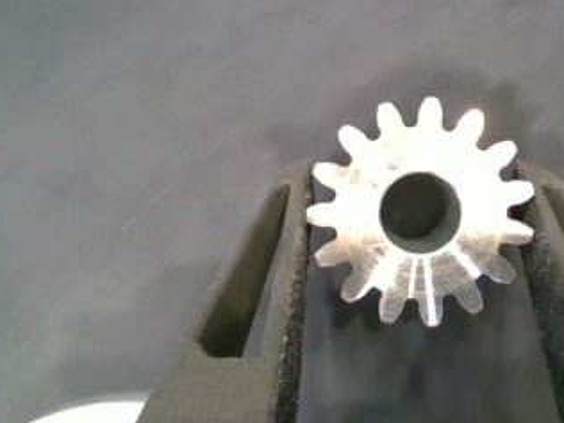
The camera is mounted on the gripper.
**camera to pixel column 88, row 234 distance pls
In m, please. Answer in JSON.**
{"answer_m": 0.163}

**camera to pixel column 559, row 247 distance pls
In m, please. Answer in JSON.**
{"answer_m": 0.089}

**camera to pixel column 472, row 375 distance pls
In m, please. Answer in JSON.**
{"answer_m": 0.142}

